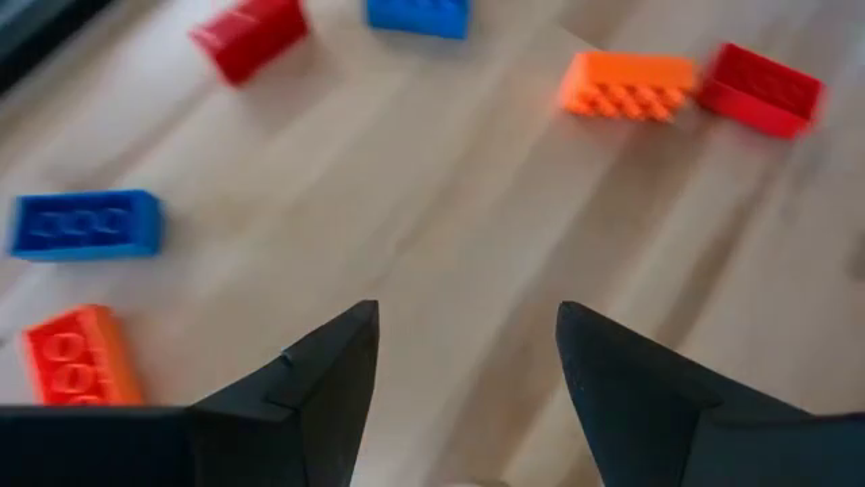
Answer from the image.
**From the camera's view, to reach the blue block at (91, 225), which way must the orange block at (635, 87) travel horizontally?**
Left.

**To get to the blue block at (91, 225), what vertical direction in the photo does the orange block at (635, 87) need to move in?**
Down.

